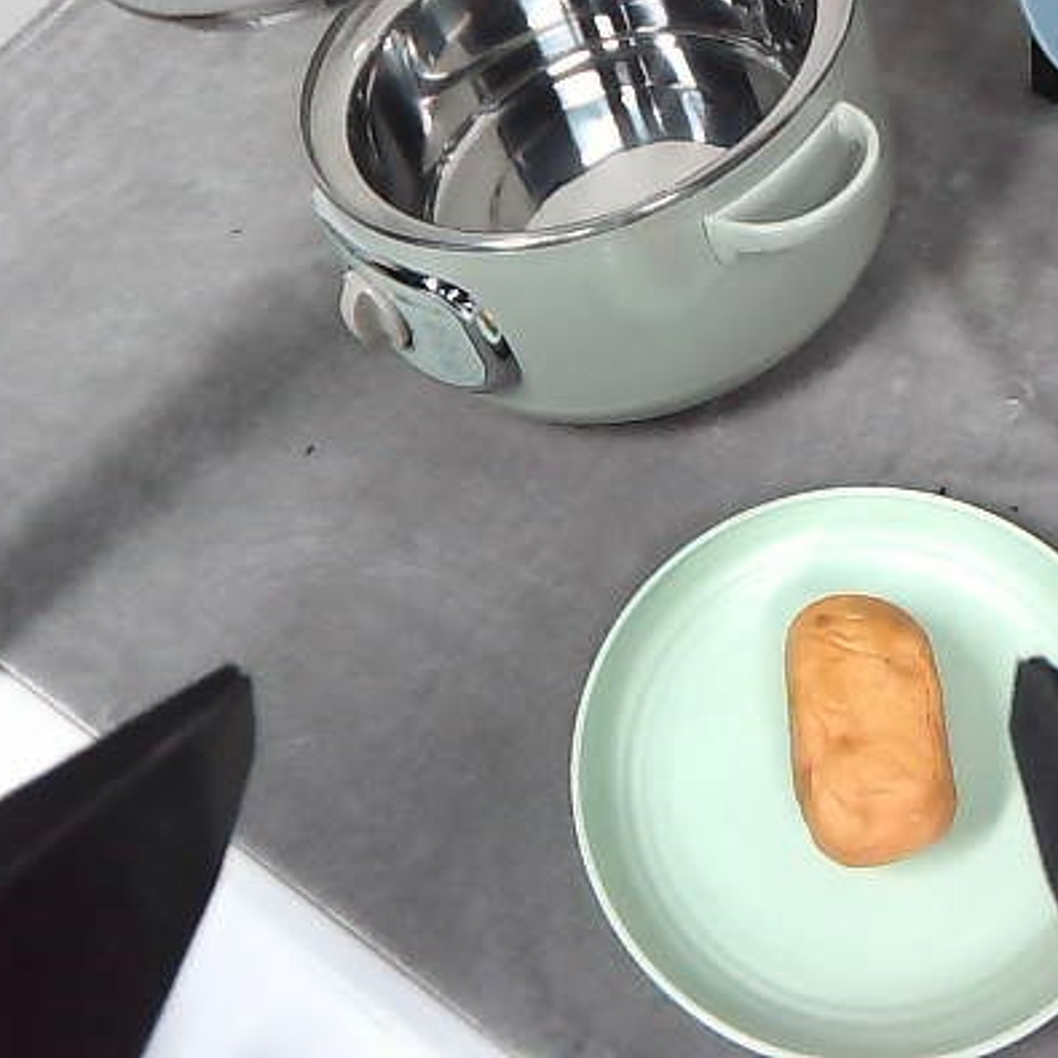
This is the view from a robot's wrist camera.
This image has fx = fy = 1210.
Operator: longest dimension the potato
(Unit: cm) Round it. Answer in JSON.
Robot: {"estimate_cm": 9}
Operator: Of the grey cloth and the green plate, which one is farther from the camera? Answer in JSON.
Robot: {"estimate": "grey cloth"}
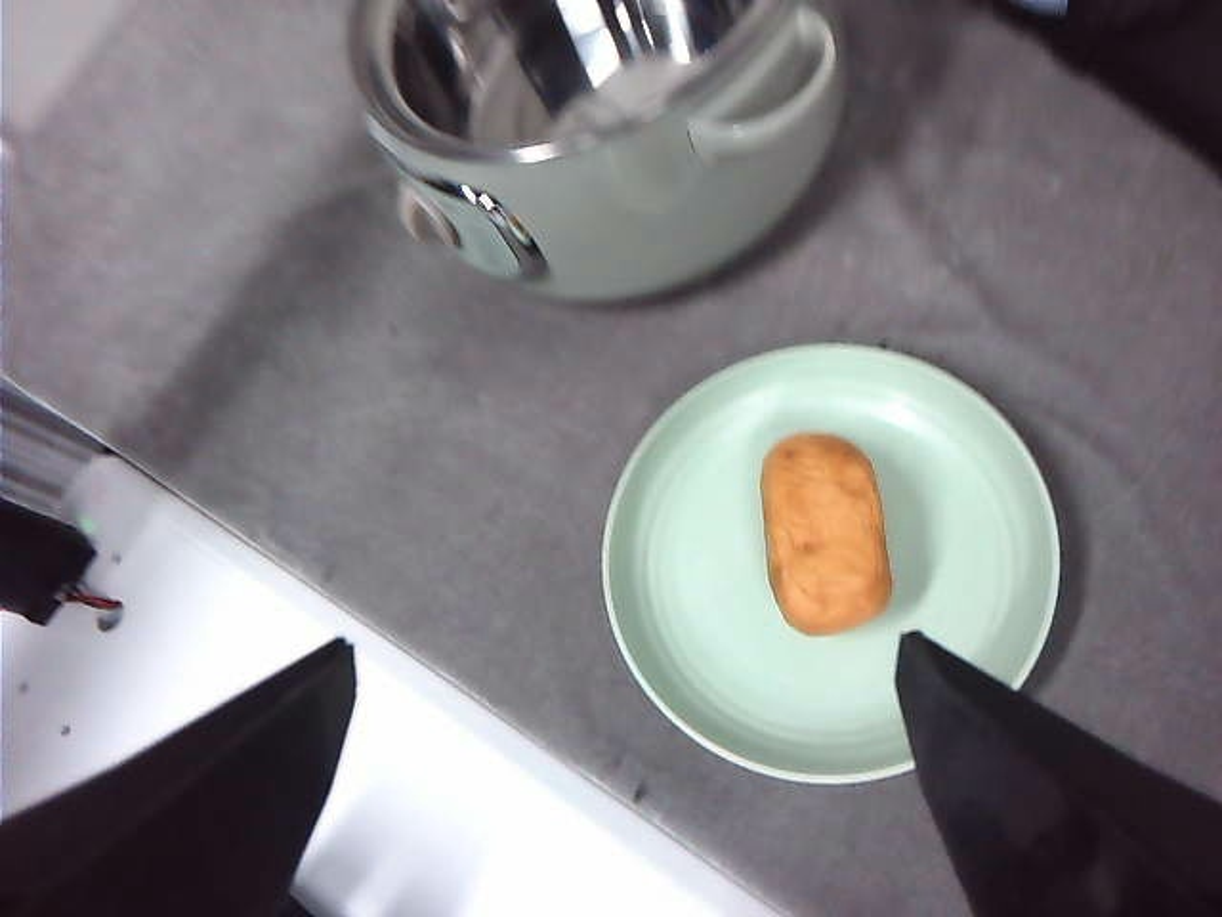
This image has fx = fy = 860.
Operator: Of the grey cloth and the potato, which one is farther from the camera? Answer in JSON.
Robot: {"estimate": "grey cloth"}
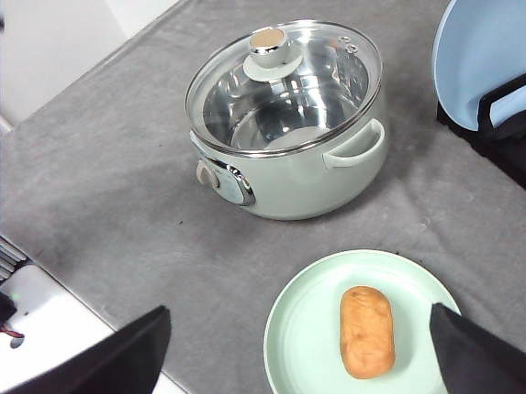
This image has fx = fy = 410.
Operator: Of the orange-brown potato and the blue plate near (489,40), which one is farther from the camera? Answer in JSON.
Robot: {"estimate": "blue plate"}
